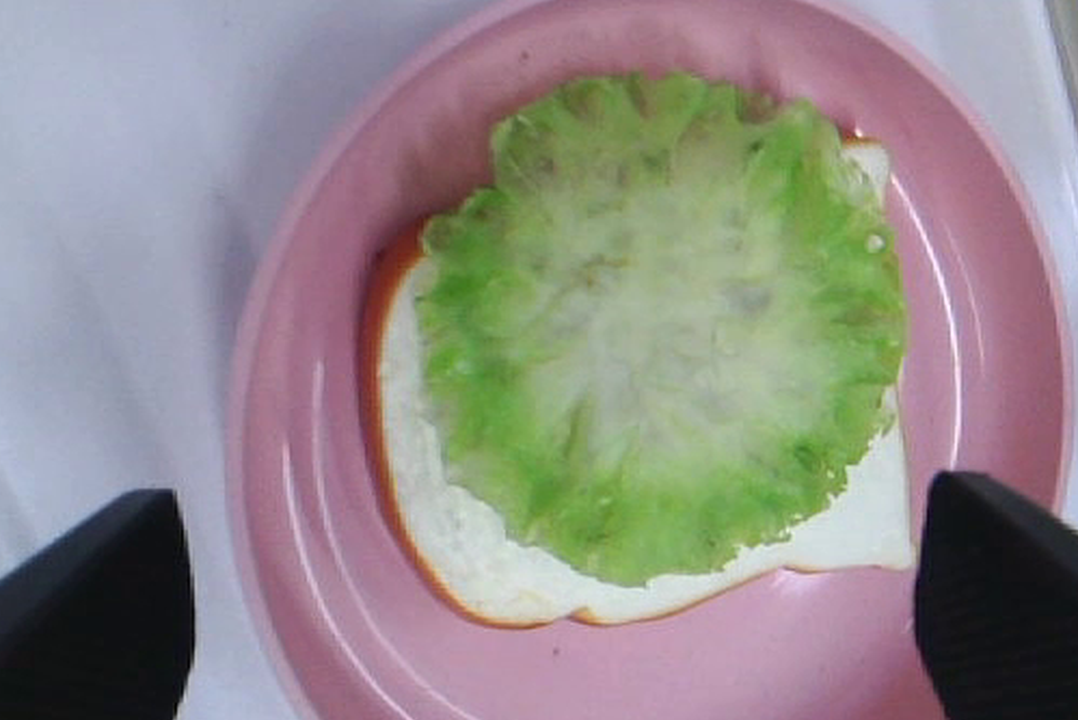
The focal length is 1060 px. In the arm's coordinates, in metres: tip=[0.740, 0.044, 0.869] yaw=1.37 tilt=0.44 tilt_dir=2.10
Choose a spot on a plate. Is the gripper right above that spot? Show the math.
Plate: pixel (757, 712)
Where the gripper would land: (362, 381)
Offset right in the picture ≈ 0.107 m
Offset up in the picture ≈ -0.094 m
Picture right, in the arm's axes = (cos(yaw), sin(yaw)) = (cos(1.37), sin(1.37)) = (0.199, 0.980)
Picture up, in the arm's axes = (-sin(yaw), cos(yaw)) = (-0.980, 0.199)
Move = offset right × picture right + offset up × picture up = 0.107 × (0.199, 0.980) + (-0.094) × (-0.980, 0.199) = (0.113, 0.086) m
Goal = tip + move = (0.740, 0.044) + (0.113, 0.086) = (0.853, 0.130) m
Length of the move = √(0.113² + 0.086²) = 0.142 m
Lined up (within 0.02 m)? 0.142 ≥ 0.02, so no
